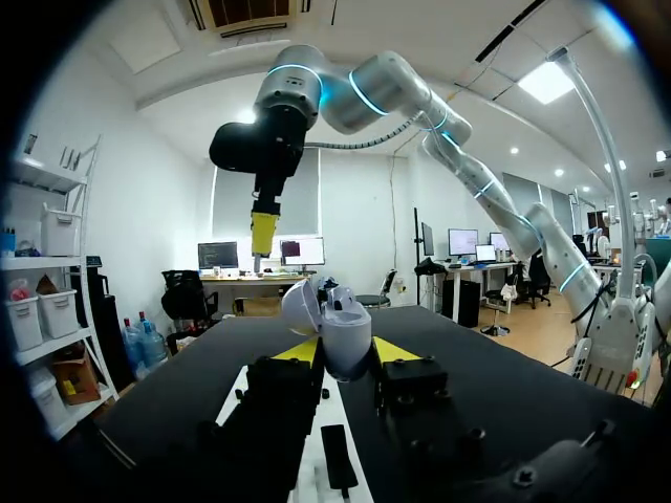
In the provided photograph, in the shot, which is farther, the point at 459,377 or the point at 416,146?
the point at 416,146

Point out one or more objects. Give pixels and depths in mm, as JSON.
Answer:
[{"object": "case", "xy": [338, 324], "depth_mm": 101}]

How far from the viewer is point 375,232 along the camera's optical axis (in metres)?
2.969

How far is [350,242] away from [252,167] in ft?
8.845

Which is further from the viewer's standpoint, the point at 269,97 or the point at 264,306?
the point at 264,306

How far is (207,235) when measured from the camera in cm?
266.3

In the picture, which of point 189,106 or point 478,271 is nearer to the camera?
point 189,106

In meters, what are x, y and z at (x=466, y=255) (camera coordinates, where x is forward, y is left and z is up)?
(2.643, -1.601, 0.010)

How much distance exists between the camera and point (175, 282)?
144.3 centimetres

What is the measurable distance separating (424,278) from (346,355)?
3.006m

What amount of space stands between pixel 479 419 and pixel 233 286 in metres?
2.839

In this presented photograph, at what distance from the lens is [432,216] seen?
2956 millimetres

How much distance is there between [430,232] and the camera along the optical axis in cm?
238.6

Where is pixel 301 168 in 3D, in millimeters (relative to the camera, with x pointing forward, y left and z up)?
(2855, 617, 1217)

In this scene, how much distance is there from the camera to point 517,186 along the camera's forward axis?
3.195 m

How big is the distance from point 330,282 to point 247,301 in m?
1.369

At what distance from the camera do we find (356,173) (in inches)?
116.57

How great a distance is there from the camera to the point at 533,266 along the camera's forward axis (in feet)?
7.478
